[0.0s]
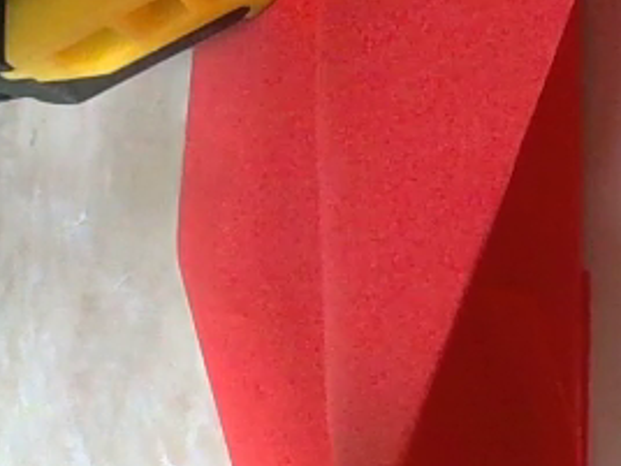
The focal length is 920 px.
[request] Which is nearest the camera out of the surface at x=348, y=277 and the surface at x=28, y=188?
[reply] The surface at x=348, y=277.
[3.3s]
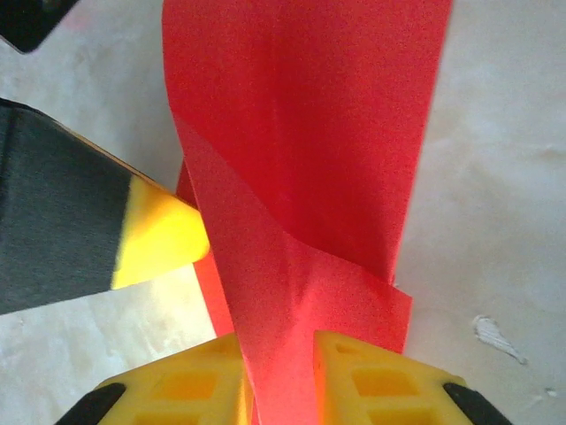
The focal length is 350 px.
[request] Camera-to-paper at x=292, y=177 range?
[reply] 117mm.
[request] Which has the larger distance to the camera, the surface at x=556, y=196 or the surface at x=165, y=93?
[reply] The surface at x=165, y=93.
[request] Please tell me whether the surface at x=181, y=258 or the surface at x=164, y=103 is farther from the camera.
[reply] The surface at x=164, y=103.
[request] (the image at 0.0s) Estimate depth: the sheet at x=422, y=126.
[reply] 101mm.
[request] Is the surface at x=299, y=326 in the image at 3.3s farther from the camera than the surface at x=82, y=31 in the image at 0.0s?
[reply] No.
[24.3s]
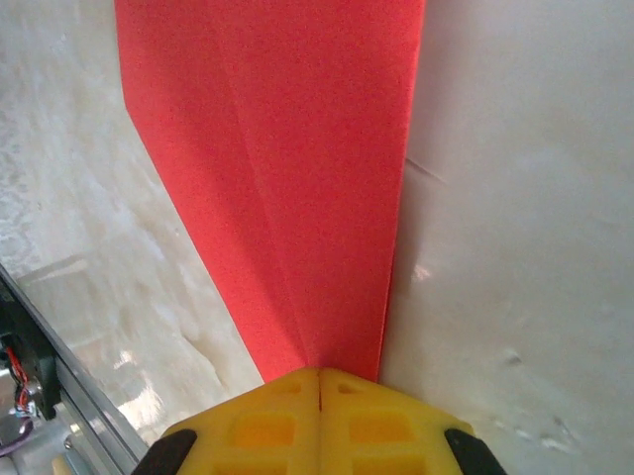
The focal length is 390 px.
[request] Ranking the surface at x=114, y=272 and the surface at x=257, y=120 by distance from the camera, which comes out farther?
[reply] The surface at x=114, y=272.
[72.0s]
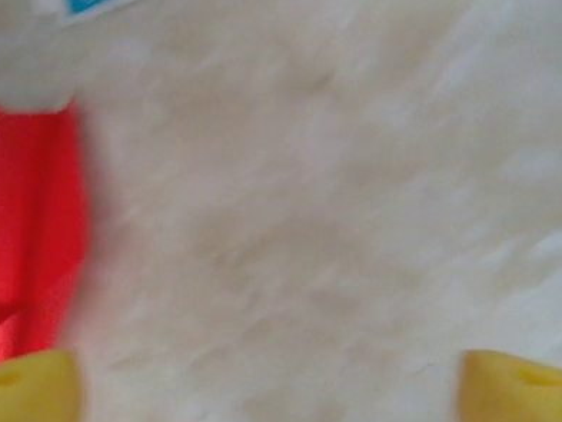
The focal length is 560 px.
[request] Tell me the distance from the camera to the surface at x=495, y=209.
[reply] 217mm.
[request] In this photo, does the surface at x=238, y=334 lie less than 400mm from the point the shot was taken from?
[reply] Yes.
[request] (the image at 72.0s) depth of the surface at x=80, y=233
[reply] 262mm.
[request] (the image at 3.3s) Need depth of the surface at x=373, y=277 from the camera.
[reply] 100mm.
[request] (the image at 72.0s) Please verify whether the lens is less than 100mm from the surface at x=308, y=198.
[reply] No.
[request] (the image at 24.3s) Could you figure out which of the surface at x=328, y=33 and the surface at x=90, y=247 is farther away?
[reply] The surface at x=90, y=247.
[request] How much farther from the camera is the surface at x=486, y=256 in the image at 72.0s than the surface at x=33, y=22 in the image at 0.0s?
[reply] 87mm.
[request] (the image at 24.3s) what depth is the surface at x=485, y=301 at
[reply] 65mm.
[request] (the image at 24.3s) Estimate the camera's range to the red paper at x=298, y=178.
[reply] 83mm.
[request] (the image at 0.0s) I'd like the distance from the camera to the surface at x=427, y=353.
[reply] 94mm.
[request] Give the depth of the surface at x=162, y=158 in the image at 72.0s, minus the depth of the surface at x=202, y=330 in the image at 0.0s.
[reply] 117mm.
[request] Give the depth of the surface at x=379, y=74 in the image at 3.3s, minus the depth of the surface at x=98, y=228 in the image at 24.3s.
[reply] -64mm.
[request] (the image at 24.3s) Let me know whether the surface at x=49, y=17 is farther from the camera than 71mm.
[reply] Yes.
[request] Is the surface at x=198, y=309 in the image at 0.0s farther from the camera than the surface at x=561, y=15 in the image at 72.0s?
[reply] No.
